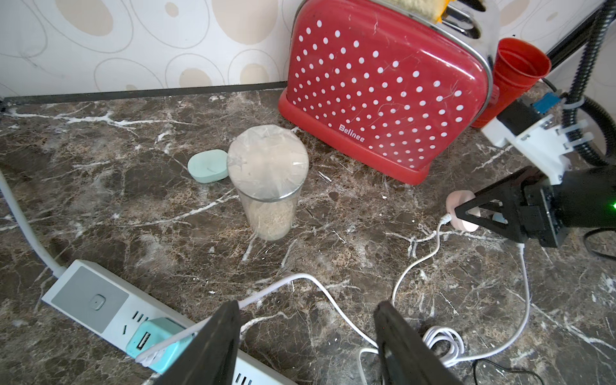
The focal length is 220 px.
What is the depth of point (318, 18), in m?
0.240
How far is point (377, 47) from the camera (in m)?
0.230
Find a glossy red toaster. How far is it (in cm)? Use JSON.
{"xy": [383, 100], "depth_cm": 26.9}
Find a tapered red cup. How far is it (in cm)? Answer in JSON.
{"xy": [515, 76], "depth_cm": 35.5}
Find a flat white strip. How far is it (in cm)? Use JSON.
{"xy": [86, 300], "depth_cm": 22.8}
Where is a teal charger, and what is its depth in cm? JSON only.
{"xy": [149, 343], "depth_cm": 18.5}
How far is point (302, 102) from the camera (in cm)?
34.0
